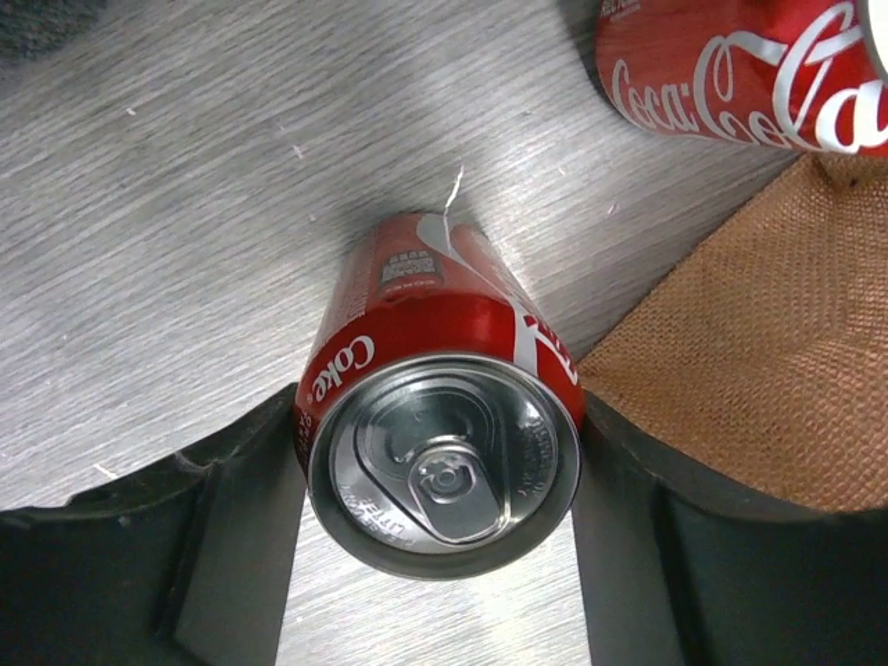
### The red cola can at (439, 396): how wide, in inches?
2.4in

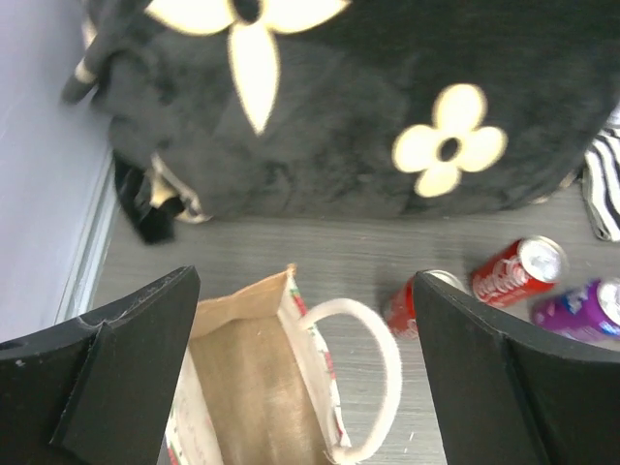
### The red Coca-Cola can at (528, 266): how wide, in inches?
2.4in

